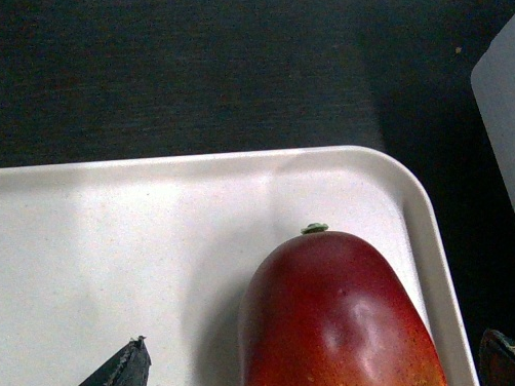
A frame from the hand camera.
From the tips of the fingers, how far forward along the approach axis is the tray? No need to be exact. Write numbers in words.
=> Six centimetres
How big is the sideways gap from the hand to the tray, and which way? No need to be exact. Write numbers in words.
=> Nine centimetres left
